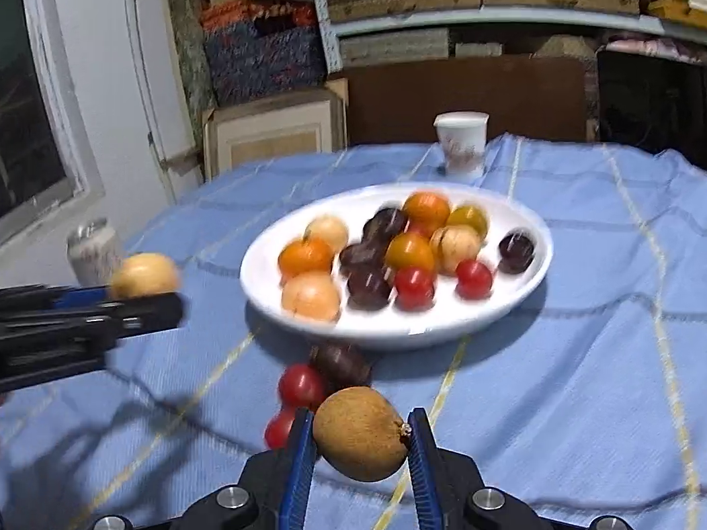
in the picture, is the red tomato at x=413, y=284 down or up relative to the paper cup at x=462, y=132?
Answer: Down
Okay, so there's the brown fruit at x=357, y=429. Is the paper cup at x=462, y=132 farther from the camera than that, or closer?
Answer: Farther
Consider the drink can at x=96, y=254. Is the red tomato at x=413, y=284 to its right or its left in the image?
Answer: Right
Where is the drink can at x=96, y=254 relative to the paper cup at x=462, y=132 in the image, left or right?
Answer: Left
